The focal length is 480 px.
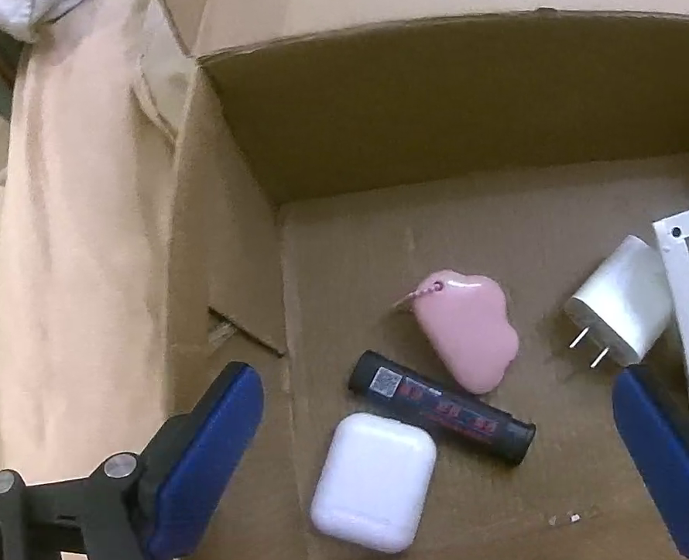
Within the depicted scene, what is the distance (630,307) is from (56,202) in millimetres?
337

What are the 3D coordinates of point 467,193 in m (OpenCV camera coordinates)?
(0.061, -0.043, 0.228)

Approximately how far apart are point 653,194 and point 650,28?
105 millimetres

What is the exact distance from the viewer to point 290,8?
0.15m

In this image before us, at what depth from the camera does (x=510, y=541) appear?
0.568 ft

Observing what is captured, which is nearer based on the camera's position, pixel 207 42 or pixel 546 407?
pixel 207 42

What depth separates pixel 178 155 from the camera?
13.7cm

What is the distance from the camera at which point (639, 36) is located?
13.7cm

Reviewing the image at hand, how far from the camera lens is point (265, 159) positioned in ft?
0.67

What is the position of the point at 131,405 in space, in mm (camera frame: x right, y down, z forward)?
(-112, 65, 224)

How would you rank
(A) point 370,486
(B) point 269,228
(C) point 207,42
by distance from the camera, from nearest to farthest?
(C) point 207,42 < (A) point 370,486 < (B) point 269,228

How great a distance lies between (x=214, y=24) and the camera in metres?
0.16

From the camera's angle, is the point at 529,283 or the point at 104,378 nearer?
the point at 529,283

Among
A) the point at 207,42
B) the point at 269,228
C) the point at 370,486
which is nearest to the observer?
the point at 207,42

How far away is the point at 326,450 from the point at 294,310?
6.7 cm

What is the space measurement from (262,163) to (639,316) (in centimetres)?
17.6

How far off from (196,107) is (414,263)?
122 mm

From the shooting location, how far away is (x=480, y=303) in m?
0.19

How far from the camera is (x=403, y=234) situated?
22.8cm

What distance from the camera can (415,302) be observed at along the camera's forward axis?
0.629ft

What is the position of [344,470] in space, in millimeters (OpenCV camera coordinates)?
(-2, 76, 180)

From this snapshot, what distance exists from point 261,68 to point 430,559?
19.8cm

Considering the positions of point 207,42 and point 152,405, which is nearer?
point 207,42
